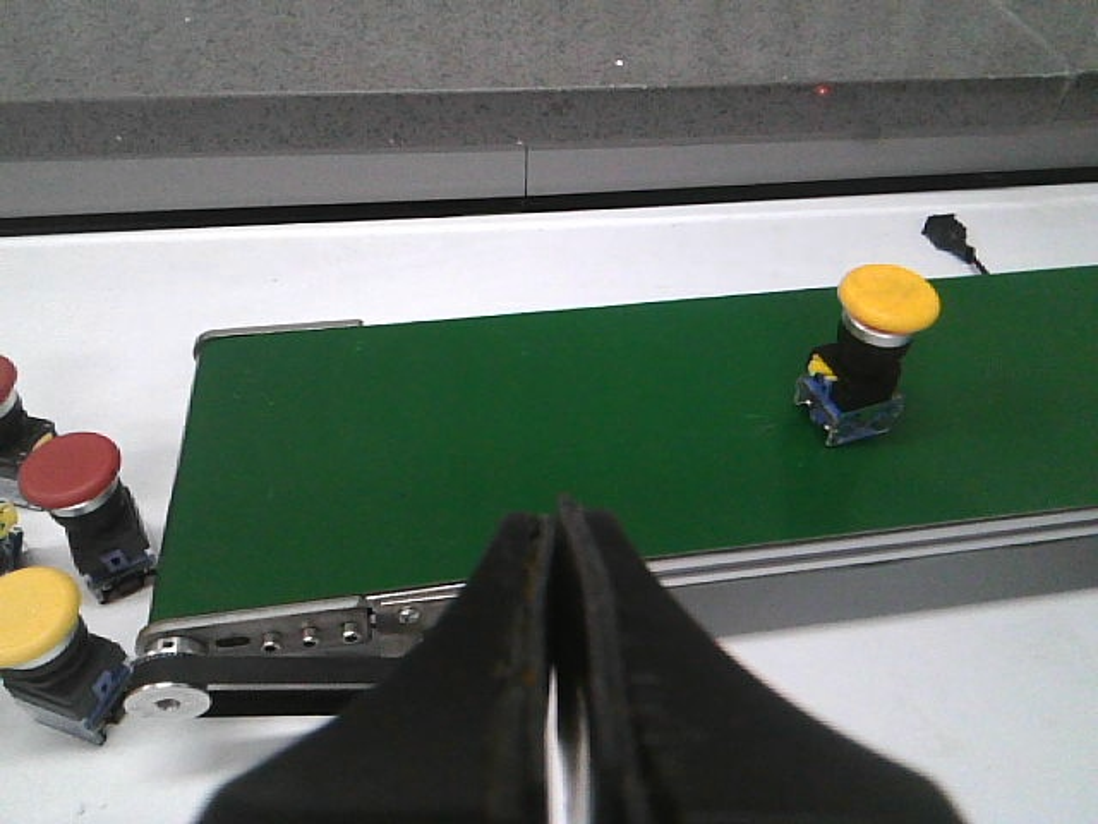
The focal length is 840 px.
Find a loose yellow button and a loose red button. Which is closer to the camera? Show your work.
Loose yellow button: pixel (43, 644), depth ~ 29.2 cm
Loose red button: pixel (83, 498), depth ~ 33.7 cm
Comparison: 29.2 < 33.7
Answer: loose yellow button
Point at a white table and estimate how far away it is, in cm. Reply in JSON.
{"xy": [429, 258], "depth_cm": 56.5}
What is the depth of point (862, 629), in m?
0.39
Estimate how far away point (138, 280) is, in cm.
53.6
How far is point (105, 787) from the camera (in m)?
0.33
